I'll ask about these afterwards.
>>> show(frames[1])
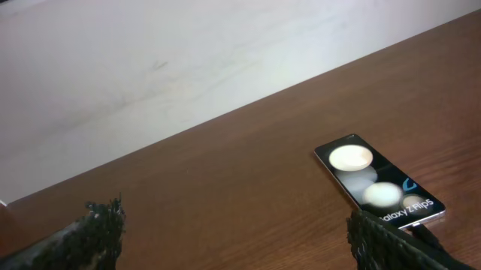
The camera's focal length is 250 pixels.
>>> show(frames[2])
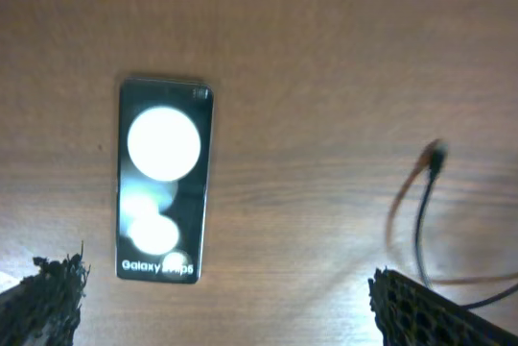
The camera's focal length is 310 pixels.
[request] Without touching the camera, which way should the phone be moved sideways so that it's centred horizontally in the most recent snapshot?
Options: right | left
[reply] right
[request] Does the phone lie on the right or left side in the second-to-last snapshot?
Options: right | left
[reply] right
